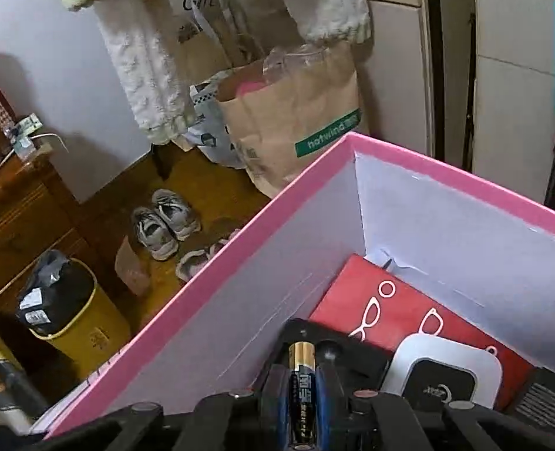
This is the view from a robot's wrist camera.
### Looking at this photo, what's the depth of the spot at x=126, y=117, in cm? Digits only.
142.6

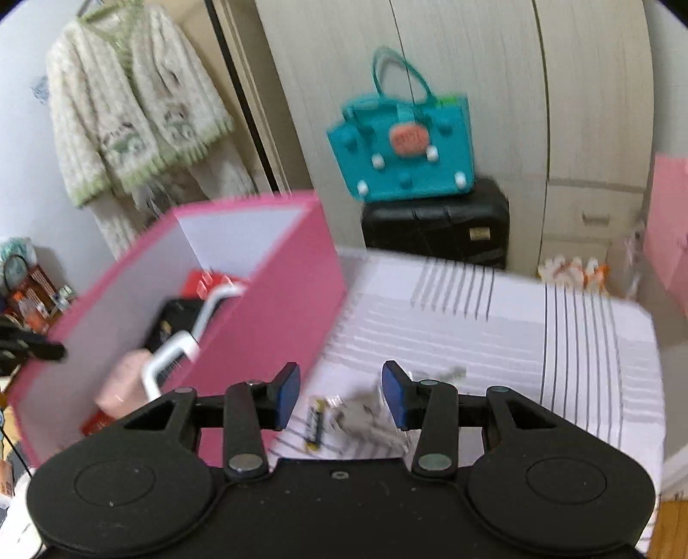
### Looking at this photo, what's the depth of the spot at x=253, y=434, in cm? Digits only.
6.6

